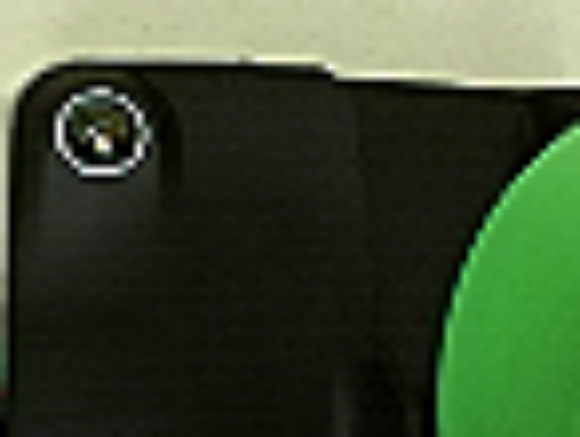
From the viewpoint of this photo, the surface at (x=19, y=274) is 43.4 centimetres away.
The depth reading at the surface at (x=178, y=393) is 43.5 centimetres.
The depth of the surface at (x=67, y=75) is 46.0 centimetres.
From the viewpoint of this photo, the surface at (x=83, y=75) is 46.1 centimetres away.
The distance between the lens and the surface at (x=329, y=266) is 47.2 centimetres.
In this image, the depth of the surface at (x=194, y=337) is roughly 44.4 centimetres.
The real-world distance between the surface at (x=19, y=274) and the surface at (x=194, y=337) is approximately 10.7 centimetres.
